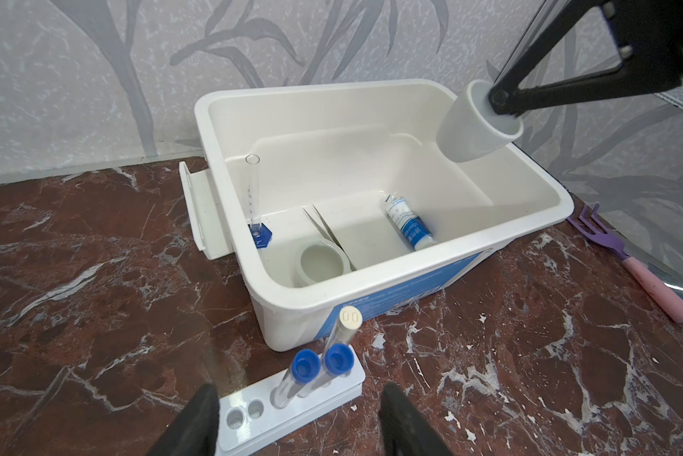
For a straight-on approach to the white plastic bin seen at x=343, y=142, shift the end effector 2.5 in to the right and 0.6 in up.
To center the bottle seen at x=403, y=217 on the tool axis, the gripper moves 6.4 in to the right and 3.4 in down.
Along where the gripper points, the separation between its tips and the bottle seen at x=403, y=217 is 13.4 in.
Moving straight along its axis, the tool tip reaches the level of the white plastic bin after 13.7 in.
